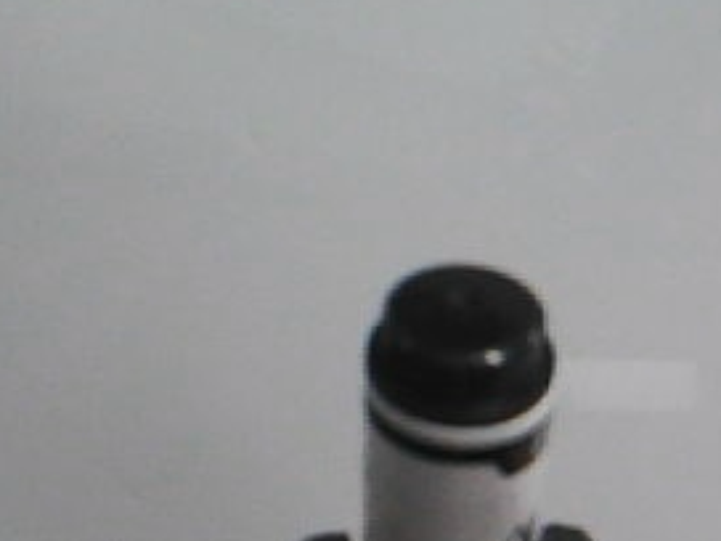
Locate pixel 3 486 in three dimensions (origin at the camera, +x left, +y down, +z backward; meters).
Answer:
(0.108, 0.066, -0.406)

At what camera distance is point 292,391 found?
0.335 m

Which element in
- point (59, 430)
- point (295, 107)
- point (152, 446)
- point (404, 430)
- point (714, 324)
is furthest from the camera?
point (59, 430)

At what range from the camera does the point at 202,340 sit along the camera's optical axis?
1.169ft

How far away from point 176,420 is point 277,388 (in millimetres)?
38

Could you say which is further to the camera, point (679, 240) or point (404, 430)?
point (679, 240)

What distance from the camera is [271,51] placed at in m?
0.347

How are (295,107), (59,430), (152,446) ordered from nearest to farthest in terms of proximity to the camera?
(295,107) < (152,446) < (59,430)

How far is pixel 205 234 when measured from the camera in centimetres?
35.8

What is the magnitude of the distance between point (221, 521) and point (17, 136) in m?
0.145

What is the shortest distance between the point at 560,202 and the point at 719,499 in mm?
74

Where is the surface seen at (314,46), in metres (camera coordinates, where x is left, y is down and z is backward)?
(0.012, -0.058, -0.338)

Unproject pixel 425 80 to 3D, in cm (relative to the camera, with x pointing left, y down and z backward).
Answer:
(-1.6, -4.6, -31.5)

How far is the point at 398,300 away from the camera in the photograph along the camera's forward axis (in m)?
0.095

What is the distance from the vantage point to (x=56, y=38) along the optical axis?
15.92 inches

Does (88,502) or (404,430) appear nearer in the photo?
(404,430)

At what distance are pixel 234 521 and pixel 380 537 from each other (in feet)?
0.818

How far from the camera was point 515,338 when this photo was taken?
9.0cm

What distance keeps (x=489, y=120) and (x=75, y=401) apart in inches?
6.29

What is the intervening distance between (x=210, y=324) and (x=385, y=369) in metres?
0.266

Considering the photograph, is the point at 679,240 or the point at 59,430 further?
the point at 59,430

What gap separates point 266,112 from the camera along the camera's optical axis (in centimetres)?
34.7

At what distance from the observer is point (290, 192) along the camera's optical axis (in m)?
0.340
